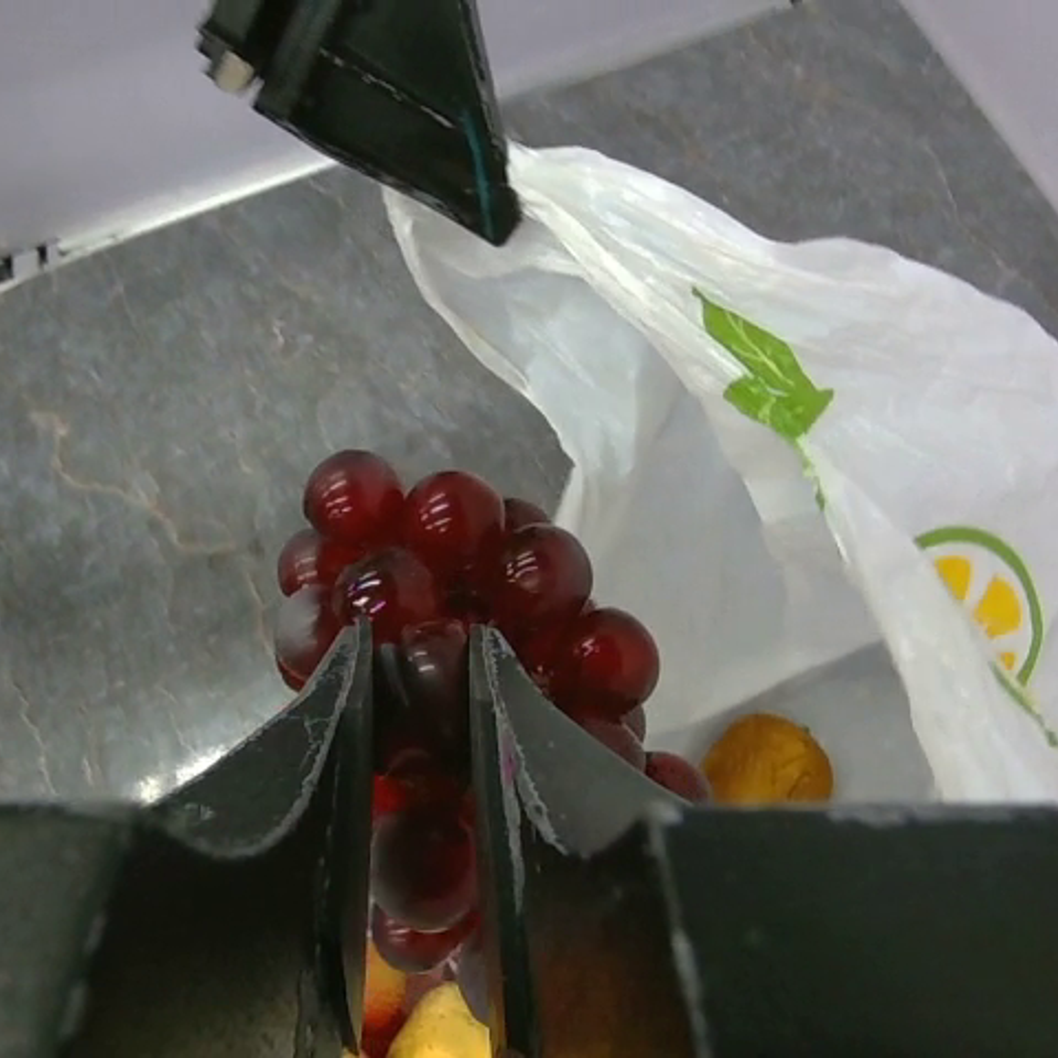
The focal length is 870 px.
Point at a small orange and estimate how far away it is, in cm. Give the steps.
Position in the image: (768, 761)
Opposite edges: (702, 760), (827, 760)
Apparent size = 827 - 702 = 125 px
Actual size ~ 5.2 cm
Distance = focal length * actual size / apparent size = 870 * 5.2 / 125 = 36.2 cm
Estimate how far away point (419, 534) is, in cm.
17.0
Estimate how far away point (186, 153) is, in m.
0.66
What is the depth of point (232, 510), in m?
0.54
